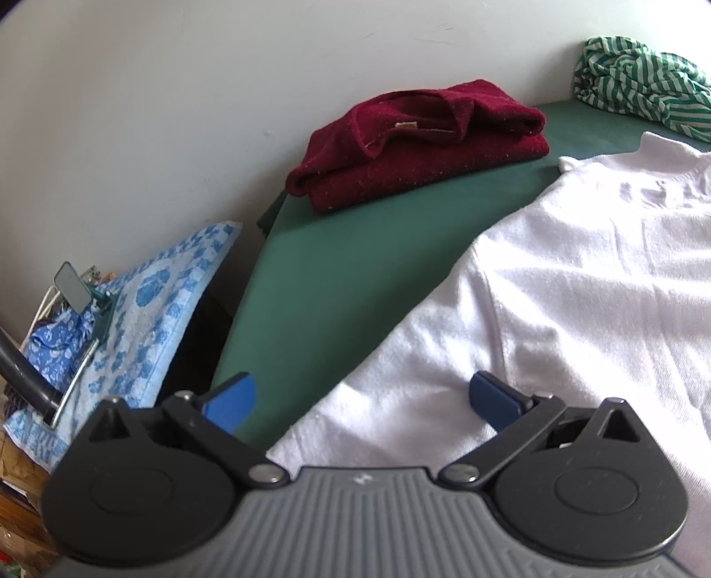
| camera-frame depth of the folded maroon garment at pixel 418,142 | 29.8cm |
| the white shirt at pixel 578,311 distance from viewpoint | 14.7cm |
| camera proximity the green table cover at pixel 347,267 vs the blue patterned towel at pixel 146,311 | the green table cover |
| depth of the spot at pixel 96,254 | 61.7cm |
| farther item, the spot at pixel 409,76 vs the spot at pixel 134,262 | the spot at pixel 134,262 |
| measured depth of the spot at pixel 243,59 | 38.1cm |
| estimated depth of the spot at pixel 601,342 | 13.0cm |
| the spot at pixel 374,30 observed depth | 35.4cm |
